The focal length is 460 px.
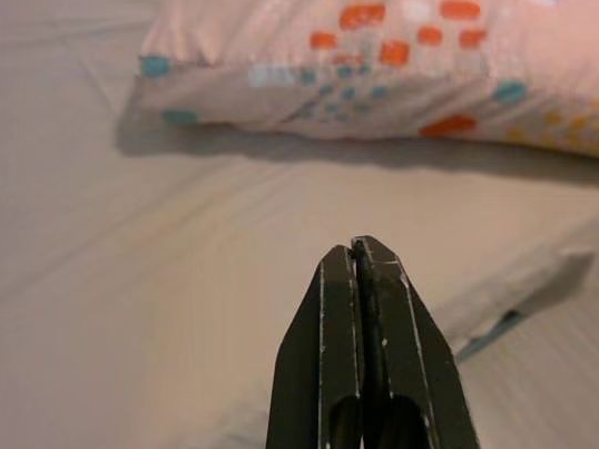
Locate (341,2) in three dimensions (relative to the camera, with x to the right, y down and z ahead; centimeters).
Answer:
(4.2, -22.4, 44.9)

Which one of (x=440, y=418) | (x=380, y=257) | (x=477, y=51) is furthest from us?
(x=477, y=51)

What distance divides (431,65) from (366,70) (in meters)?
0.061

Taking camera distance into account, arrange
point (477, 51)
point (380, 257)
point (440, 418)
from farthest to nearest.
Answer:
1. point (477, 51)
2. point (380, 257)
3. point (440, 418)

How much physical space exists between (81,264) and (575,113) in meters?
0.525

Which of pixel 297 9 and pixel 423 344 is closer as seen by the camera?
pixel 423 344

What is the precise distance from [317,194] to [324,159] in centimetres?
4.6

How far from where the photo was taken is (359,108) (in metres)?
0.448

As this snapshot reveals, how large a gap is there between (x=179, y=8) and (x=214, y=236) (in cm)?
25.9

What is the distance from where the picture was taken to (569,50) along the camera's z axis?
16.24 inches

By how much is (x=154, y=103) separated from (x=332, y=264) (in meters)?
0.459

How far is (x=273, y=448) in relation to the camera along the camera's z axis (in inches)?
2.56

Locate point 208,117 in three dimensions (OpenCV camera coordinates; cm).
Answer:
(-9.9, -11.7, 49.9)

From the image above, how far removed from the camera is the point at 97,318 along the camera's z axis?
466 millimetres

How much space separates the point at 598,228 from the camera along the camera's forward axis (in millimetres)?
499

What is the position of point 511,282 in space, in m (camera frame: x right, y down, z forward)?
(0.234, 0.064, 0.489)

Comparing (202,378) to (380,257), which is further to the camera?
(202,378)

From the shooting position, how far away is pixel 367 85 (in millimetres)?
432

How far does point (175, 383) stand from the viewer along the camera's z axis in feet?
1.387

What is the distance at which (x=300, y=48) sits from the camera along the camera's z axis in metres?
0.447

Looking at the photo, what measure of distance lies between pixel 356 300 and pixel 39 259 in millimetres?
520

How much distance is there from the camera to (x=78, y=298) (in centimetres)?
48.1

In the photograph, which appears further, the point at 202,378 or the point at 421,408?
the point at 202,378
